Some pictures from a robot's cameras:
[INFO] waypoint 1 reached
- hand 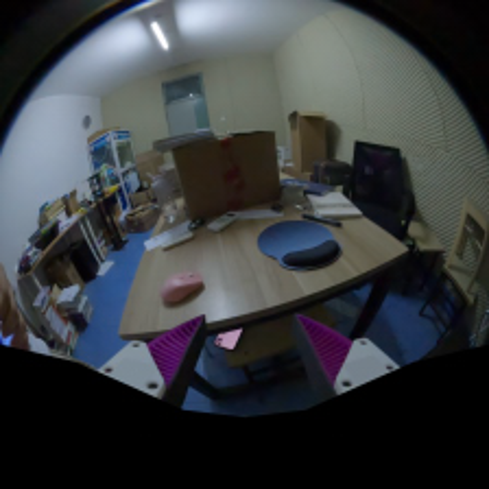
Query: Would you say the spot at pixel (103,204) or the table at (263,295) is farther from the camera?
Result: the spot at pixel (103,204)
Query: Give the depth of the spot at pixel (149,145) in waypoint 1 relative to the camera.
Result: about 3.22 metres
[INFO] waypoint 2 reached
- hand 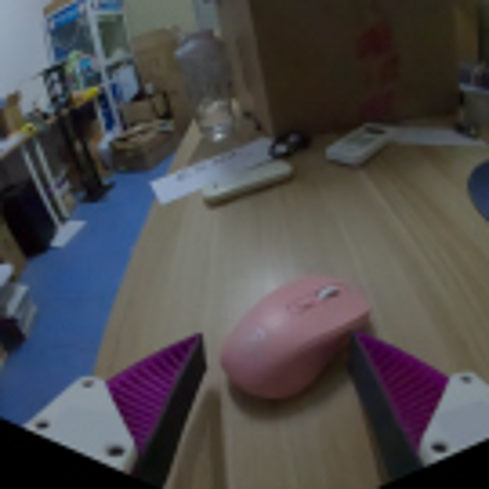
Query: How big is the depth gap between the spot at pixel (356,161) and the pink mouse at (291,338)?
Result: about 0.22 metres
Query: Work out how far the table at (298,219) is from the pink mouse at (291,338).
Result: about 0.18 metres
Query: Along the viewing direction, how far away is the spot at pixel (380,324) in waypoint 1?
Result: about 0.91 metres
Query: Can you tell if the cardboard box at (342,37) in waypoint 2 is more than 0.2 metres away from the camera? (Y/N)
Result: Y
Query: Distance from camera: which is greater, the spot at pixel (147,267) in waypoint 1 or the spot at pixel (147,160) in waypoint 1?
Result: the spot at pixel (147,160) in waypoint 1
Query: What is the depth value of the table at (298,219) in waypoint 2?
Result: about 0.33 metres
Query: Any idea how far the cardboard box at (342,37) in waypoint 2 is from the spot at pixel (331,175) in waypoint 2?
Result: about 0.24 metres
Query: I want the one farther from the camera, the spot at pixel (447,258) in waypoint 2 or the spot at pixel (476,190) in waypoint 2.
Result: the spot at pixel (476,190) in waypoint 2
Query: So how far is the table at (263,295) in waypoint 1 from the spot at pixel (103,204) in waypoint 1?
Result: about 2.82 metres
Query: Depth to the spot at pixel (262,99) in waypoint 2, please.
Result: about 0.49 metres
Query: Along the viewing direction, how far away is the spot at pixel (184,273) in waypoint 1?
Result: about 0.45 metres
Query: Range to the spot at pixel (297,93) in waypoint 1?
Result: about 2.38 metres
